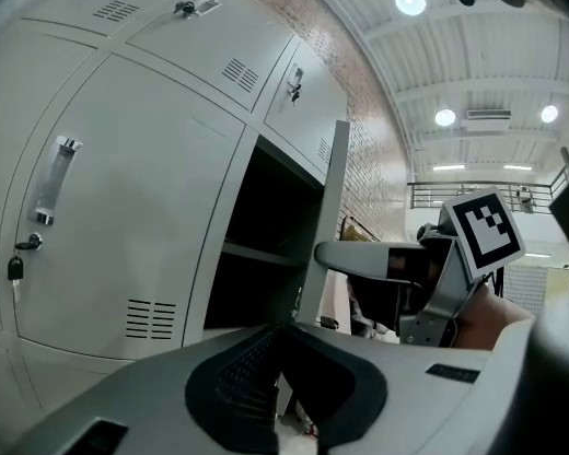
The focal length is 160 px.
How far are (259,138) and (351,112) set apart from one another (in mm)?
1864

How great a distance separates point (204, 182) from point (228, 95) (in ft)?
0.55

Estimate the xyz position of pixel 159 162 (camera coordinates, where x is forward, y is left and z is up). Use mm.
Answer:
(181, 165, 89)

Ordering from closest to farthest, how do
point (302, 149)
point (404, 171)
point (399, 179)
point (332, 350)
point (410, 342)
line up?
point (332, 350) → point (410, 342) → point (302, 149) → point (399, 179) → point (404, 171)

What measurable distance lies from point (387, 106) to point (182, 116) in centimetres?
481.6

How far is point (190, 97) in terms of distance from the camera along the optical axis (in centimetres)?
19.9

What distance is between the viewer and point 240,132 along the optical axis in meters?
0.26

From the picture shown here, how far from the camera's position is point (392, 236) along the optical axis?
291.8cm

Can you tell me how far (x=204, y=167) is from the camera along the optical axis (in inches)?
8.88

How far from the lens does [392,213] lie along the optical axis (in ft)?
9.28

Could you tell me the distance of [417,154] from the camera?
5.06 m

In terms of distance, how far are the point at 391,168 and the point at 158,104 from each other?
3574 mm

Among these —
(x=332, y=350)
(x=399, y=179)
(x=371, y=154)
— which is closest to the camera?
(x=332, y=350)

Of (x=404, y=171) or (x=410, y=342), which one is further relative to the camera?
(x=404, y=171)

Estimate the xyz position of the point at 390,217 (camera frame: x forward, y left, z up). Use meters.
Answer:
(2.686, -1.895, 0.207)

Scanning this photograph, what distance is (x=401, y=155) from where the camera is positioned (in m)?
3.80

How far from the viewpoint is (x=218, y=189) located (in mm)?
243

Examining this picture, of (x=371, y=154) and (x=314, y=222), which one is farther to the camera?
(x=371, y=154)

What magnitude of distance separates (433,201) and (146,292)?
6115mm

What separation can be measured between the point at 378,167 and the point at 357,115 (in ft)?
2.67

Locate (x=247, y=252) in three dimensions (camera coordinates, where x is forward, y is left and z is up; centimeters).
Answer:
(32.6, 7.4, -4.9)

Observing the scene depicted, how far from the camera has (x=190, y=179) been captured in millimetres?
213
